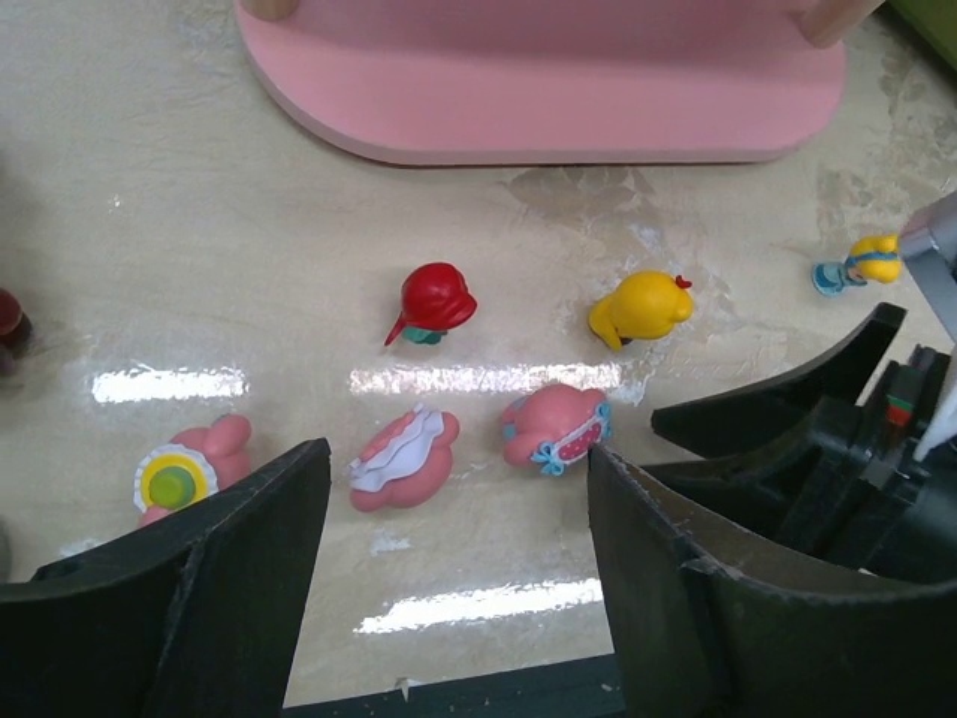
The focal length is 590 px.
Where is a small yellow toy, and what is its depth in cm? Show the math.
Location: (649, 302)
Opposite edges: (603, 339), (682, 278)
Size in the image = √((682 − 603)² + (339 − 278)²) = 100 px
Actual size ≈ 5.5 cm
Distance = focal length × actual size / size in the image = 590 × 5.5 / 100 = 32.5 cm
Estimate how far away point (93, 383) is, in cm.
27.2
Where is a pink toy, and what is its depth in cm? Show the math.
Location: (549, 427)
Opposite edges: (503, 432), (609, 426)
Size in the image = √((609 − 503)² + (432 − 426)²) = 106 px
Actual size ≈ 5.1 cm
Distance = focal length × actual size / size in the image = 590 × 5.1 / 106 = 28.4 cm
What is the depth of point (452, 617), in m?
0.293
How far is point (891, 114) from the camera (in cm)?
44.4
